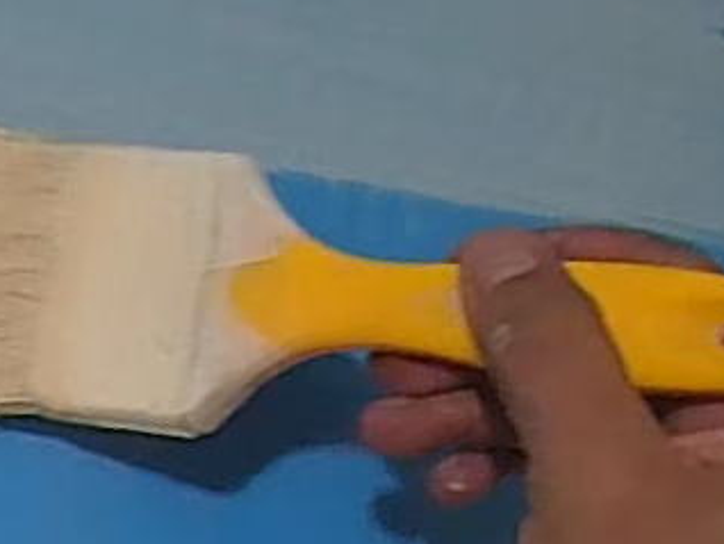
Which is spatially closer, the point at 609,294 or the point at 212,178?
the point at 609,294

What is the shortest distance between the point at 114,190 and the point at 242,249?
34 mm

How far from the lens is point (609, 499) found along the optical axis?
0.229 metres

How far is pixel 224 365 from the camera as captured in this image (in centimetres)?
27.6

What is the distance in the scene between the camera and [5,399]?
28.9 centimetres

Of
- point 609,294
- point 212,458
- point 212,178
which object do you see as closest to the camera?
point 609,294

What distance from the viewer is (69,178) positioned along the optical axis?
0.973ft

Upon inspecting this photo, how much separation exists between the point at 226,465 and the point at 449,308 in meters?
0.096

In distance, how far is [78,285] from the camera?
0.288m

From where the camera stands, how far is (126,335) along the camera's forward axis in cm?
28.2

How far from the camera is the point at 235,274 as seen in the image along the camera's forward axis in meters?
0.280

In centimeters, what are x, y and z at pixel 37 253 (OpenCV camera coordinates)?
(-7.2, -0.4, 29.2)

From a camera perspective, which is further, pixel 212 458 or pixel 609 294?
pixel 212 458

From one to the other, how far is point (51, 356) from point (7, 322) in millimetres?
13

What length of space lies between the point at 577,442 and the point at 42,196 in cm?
13.5

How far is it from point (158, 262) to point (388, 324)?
0.053 metres

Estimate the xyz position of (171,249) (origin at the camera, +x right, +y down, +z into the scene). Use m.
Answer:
(-0.041, -0.005, 0.284)

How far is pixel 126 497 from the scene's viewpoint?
0.325 m

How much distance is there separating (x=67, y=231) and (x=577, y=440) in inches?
4.94

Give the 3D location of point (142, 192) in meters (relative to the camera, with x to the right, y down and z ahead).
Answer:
(-0.048, -0.017, 0.289)

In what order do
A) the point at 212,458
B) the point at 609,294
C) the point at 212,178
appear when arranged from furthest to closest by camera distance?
the point at 212,458 → the point at 212,178 → the point at 609,294

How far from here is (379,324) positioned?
26.9 centimetres
